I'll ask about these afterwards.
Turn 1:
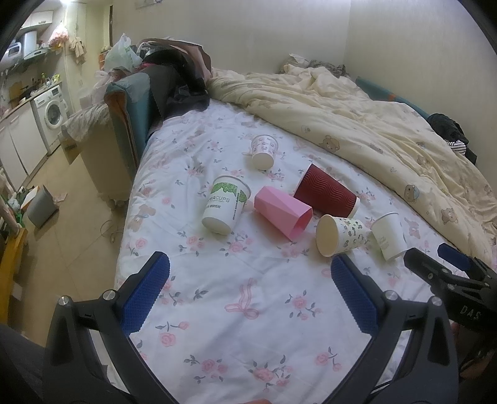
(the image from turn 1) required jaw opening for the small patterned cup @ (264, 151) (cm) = 6
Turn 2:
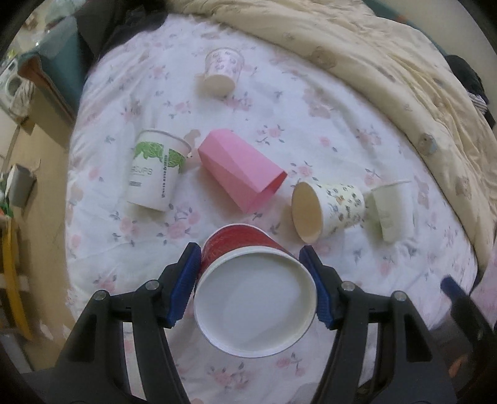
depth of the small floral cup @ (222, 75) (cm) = 24
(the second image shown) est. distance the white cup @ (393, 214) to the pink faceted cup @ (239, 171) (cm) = 21
